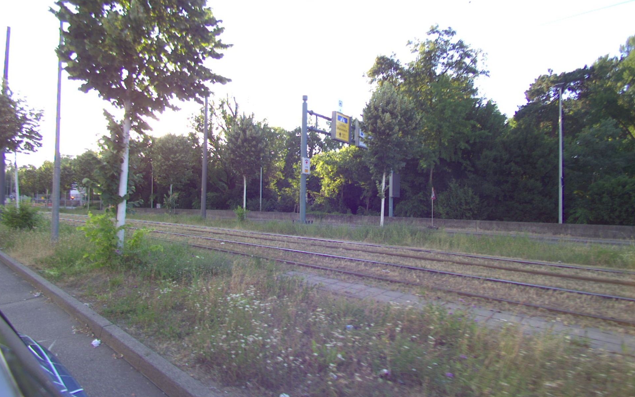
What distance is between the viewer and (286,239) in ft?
42.4

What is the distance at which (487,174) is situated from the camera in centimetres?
2649

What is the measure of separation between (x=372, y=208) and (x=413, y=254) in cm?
2417

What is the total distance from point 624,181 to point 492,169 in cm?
730

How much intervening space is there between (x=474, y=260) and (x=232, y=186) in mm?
41130

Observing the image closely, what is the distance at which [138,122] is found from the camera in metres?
6.76

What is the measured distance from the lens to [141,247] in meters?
6.58

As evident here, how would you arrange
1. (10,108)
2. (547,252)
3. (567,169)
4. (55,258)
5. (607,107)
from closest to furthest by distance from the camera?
(55,258), (547,252), (10,108), (567,169), (607,107)

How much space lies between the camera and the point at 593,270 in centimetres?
758

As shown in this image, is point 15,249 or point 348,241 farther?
point 348,241

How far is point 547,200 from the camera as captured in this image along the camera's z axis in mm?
21488

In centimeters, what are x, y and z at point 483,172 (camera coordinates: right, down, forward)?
(1253, -194, 2517)

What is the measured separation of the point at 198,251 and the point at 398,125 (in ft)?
32.4

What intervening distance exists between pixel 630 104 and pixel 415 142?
125ft

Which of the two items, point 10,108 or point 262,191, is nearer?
point 10,108

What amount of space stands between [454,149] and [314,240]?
62.1 feet

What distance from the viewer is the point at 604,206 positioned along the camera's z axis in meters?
19.4

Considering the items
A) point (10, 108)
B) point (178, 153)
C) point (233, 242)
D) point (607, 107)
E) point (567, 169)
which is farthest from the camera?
point (607, 107)

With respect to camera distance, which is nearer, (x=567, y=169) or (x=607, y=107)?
(x=567, y=169)

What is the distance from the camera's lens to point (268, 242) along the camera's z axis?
38.5 ft

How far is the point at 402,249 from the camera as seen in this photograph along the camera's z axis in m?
10.6

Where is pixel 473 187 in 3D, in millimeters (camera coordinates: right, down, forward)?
(11408, -809, 24449)

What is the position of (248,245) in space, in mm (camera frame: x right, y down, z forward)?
(-2212, 1475, 10562)
